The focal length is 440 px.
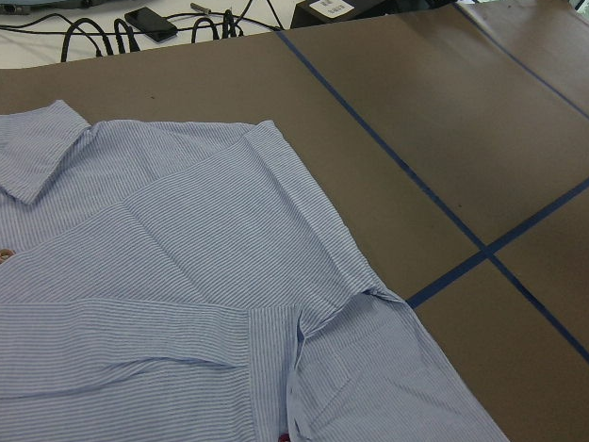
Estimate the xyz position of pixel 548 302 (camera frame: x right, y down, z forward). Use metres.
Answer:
(0.249, 0.081, 0.429)

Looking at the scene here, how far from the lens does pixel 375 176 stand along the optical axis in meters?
0.476

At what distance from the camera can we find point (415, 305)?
387 mm

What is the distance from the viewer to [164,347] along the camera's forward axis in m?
0.309

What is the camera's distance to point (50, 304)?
1.008 feet

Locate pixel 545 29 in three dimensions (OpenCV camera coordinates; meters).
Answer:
(0.496, -0.379, 0.862)

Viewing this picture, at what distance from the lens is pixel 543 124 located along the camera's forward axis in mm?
634

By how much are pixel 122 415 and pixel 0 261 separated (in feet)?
0.487

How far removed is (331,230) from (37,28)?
0.557 metres

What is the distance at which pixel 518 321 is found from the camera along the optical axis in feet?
1.329

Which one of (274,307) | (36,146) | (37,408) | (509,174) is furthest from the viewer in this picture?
(509,174)

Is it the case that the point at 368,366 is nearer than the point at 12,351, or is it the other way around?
the point at 12,351

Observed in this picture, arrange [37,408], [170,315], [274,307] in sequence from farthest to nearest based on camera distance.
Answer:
[274,307] > [170,315] > [37,408]

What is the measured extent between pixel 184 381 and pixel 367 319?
0.154 meters

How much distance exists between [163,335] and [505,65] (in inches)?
27.07

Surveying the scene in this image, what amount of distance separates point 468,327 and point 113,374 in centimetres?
29.1

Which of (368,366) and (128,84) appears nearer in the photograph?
(368,366)

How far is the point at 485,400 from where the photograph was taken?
350 millimetres

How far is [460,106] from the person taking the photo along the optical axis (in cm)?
60.5

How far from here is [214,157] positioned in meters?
0.433

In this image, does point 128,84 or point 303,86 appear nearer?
point 128,84

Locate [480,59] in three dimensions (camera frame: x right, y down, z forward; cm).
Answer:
(30.0, -26.1, 70.8)

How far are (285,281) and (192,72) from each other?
28.2cm
